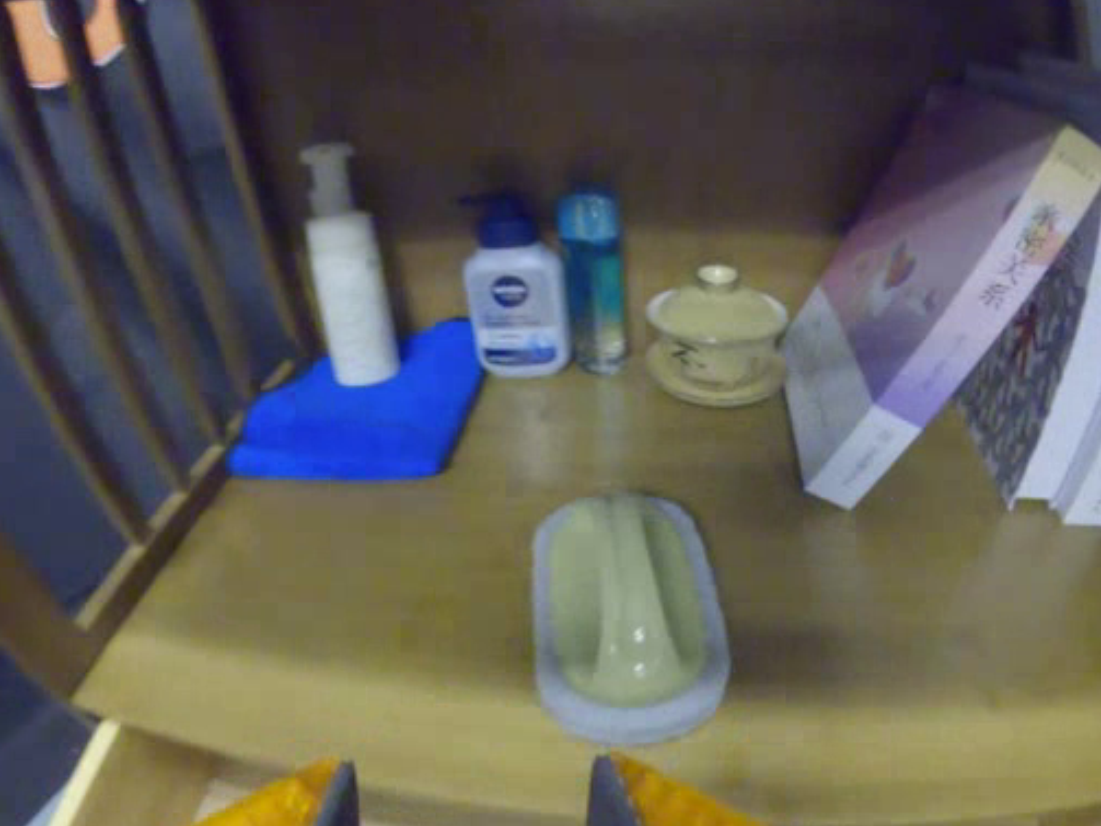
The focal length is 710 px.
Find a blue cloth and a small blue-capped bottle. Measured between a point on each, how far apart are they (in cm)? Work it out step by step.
Blue cloth: at (329, 432), depth ~ 39.6 cm
Small blue-capped bottle: at (583, 209), depth ~ 37.0 cm
Offset in the image plane ~ 20.5 cm
Depth offset = 39.6 - 37.0 = 2.6 cm
Straight-line distance = sqrt(offset in the image plane**2 + depth offset**2) = sqrt(20.5**2 + 2.6**2) = 20.7 cm
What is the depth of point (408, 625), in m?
0.306
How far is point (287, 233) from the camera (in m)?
0.452
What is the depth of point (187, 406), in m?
0.398
